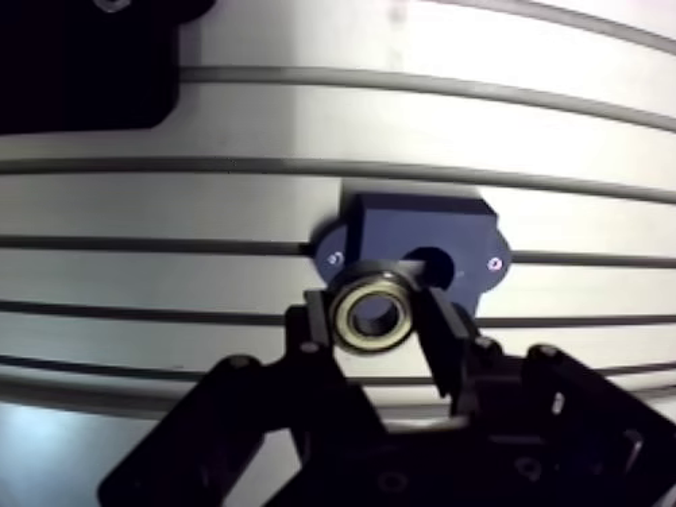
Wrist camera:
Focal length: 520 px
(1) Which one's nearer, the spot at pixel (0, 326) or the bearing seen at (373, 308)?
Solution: The bearing seen at (373, 308) is closer.
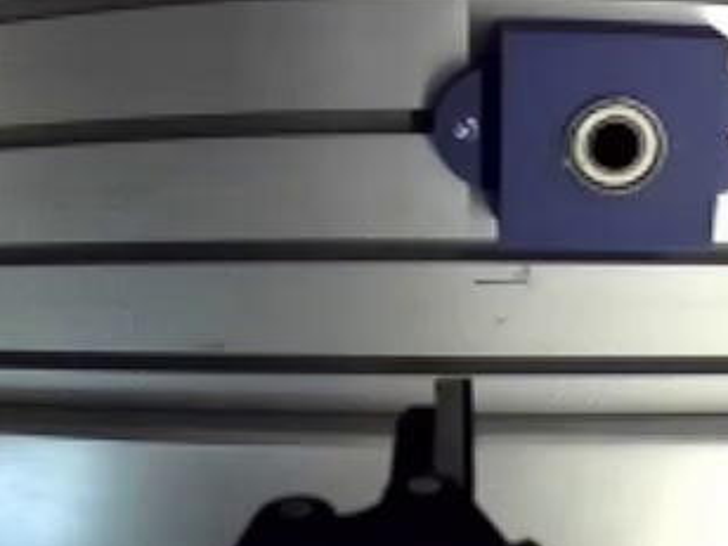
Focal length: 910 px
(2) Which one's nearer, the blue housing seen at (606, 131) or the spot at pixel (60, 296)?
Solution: The blue housing seen at (606, 131) is closer.
